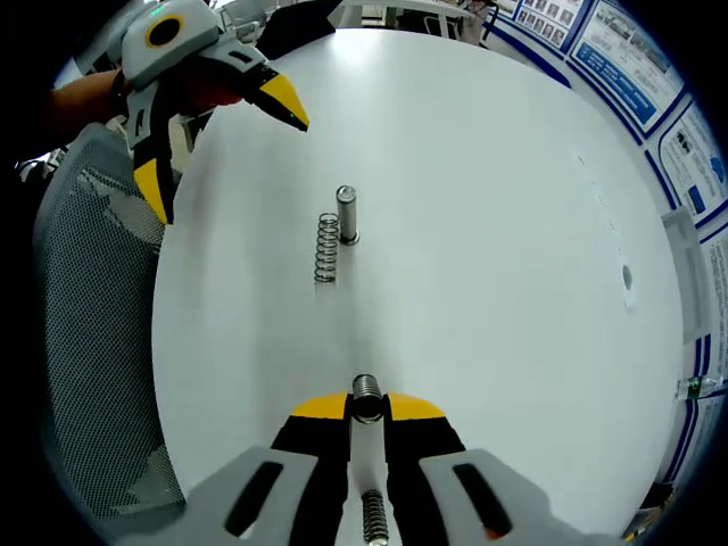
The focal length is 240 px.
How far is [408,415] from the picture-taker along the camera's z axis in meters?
0.08

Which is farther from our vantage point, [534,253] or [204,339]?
[534,253]

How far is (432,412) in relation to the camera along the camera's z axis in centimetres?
8.2

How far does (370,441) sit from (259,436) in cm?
8.2

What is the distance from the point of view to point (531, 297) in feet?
0.58

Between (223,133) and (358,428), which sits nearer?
(358,428)

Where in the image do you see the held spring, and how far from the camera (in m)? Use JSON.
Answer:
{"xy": [365, 393], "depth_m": 0.117}

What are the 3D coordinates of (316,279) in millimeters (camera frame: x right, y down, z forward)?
(-37, -2, 170)

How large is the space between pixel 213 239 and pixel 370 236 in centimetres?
13.8

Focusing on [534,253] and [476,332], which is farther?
[534,253]

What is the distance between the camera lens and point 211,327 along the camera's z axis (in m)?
0.16

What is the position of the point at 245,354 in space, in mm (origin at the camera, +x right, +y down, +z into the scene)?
(-91, 53, 155)

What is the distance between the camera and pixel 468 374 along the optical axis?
15.9 cm

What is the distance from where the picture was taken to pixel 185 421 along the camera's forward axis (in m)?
0.13

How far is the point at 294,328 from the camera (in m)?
0.16

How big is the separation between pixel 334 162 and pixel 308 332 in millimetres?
153

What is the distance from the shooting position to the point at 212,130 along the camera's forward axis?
0.22 metres

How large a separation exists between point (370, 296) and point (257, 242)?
10.0cm
